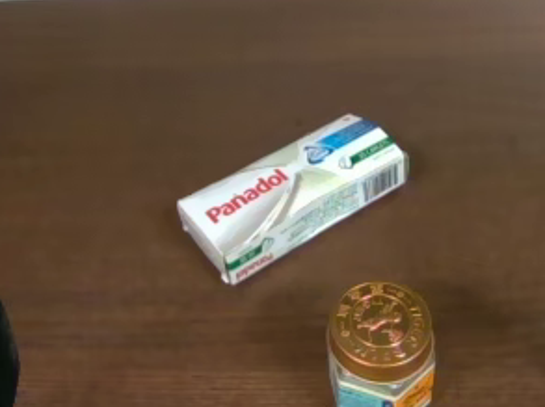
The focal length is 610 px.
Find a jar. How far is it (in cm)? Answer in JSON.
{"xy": [378, 324], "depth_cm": 22.5}
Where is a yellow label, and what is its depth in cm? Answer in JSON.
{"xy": [415, 398], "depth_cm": 23.3}
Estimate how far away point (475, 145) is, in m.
0.392
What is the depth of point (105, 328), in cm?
29.2
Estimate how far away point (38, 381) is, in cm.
27.0
